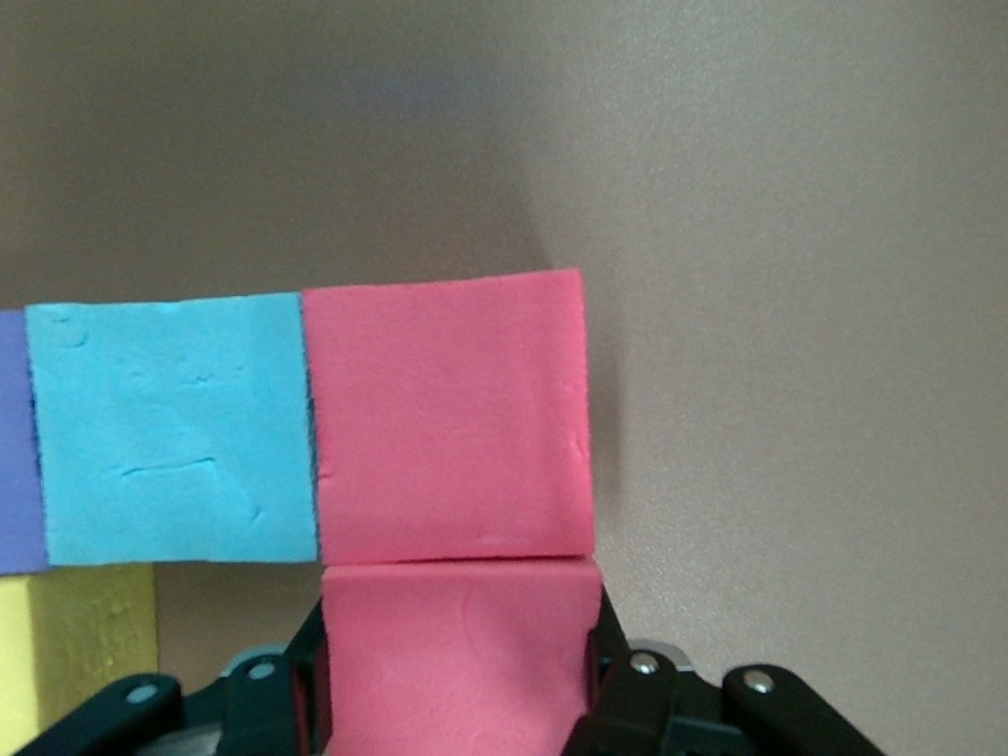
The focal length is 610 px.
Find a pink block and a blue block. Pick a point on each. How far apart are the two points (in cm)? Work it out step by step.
Pink block: pixel (449, 386), depth: about 12.8 cm
Blue block: pixel (174, 405), depth: about 12.9 cm
Gap across the image: about 5.9 cm
Depth gap = 12.9 - 12.8 = 0.1 cm
Distance = sqrt(gap across the image^2 + depth gap^2) = sqrt(5.9^2 + 0.1^2) = 5.9 cm
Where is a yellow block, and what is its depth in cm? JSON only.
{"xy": [79, 626], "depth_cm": 15.5}
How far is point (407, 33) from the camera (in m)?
0.185
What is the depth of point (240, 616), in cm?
19.5
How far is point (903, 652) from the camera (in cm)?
18.8
